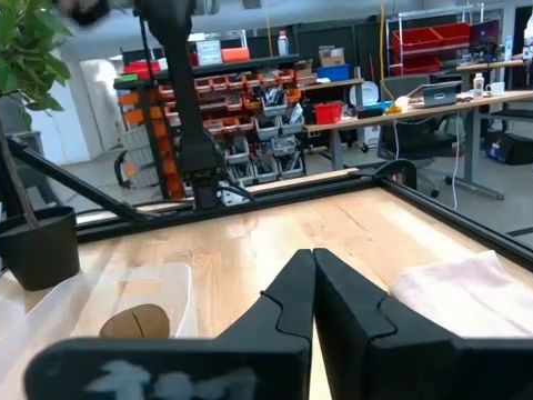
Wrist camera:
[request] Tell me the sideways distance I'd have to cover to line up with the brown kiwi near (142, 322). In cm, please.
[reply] Maybe 14.0 centimeters to the left.
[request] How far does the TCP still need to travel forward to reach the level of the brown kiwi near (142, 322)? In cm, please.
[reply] Approximately 18.5 centimeters.
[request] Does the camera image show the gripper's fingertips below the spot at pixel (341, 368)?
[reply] No.
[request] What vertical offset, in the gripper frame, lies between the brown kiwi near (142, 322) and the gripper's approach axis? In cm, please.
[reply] It's 17.5 centimeters down.
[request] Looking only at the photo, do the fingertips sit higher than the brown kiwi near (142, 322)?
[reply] Yes.
